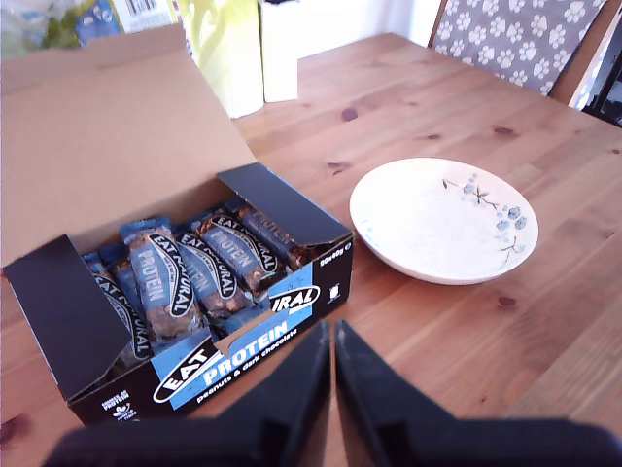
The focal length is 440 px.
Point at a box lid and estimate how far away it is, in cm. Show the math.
Location: (115, 125)
Endpoints: (66, 49), (129, 215)
Apparent span = √((129 - 66)² + (215 - 49)²) = 178 px
Real span ≈ 15.6 cm
Distance = focal length · real span / apparent span = 440 · 15.6 / 178 = 38.6 cm
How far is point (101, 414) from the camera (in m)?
0.271
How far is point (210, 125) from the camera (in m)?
0.431
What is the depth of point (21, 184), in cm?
35.3
